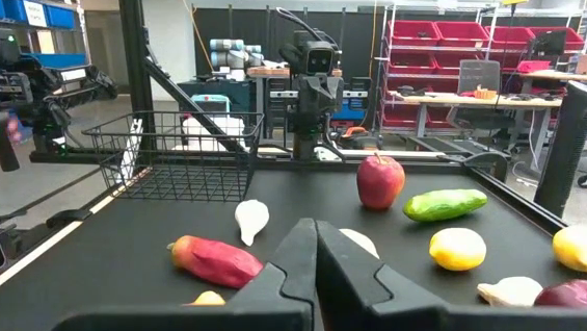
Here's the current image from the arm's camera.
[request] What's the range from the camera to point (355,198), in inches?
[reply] The depth is 24 in.
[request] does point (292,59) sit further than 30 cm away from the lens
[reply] Yes
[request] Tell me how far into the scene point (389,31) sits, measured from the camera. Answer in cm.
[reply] 384 cm or so.
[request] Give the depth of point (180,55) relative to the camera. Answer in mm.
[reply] 4445 mm.
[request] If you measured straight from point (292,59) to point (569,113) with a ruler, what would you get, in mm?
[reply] My estimate is 1719 mm.
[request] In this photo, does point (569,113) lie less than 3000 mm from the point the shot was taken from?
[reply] Yes
